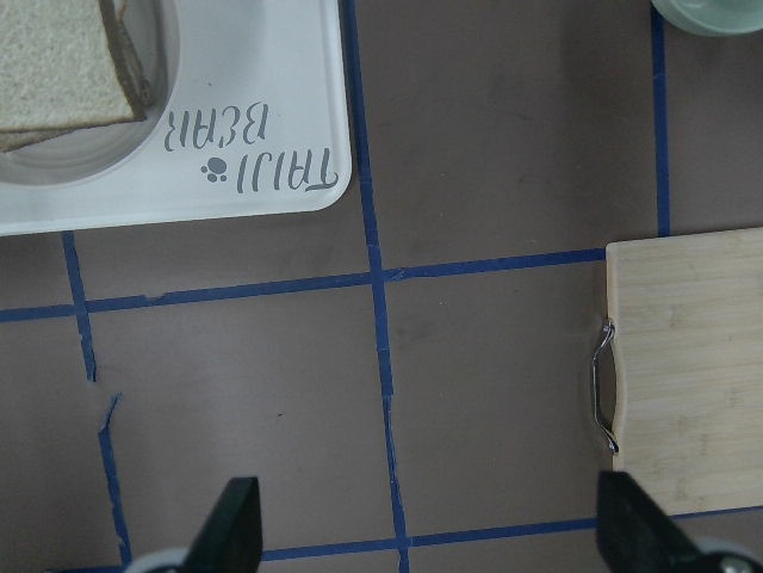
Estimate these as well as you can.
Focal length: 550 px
> Give me the fingertip distance to the bread at pixel (x=69, y=65). Measure in m.
0.304
